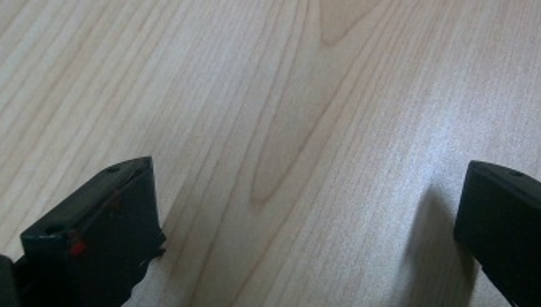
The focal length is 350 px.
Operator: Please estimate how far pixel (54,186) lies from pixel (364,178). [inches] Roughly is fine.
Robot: 4in
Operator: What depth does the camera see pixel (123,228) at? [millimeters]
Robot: 71mm
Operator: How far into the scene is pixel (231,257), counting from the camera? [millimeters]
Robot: 97mm
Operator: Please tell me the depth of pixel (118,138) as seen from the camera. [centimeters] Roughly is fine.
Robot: 11cm
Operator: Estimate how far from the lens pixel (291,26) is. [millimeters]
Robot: 122mm
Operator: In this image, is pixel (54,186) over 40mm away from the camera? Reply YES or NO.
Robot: YES
